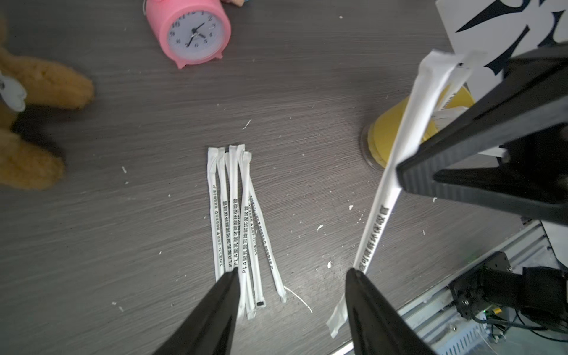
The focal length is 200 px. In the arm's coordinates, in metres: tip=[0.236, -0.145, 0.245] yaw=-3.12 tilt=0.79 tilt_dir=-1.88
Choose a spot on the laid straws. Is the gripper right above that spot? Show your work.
Laid straws: pixel (232, 215)
Spot straight below the gripper: (243, 246)
Offset right in the picture: about -0.019 m
Offset up in the picture: about 0.043 m
Picture right, in the arm's axes = (cos(yaw), sin(yaw)) = (cos(-3.12), sin(-3.12)) = (-1.000, -0.022)
Picture up, in the arm's axes = (-sin(yaw), cos(yaw)) = (0.022, -1.000)
Move = offset right * picture right + offset up * picture up = -0.019 * (-1.000, -0.022) + 0.043 * (0.022, -1.000) = (0.020, -0.043) m
Goal = tip + move = (0.236, -0.145) + (0.020, -0.043) = (0.256, -0.188) m
Length of the move = sqrt(0.020^2 + (-0.043)^2) = 0.047 m
Lined up (within 0.02 m)? 0.047 >= 0.02, so no
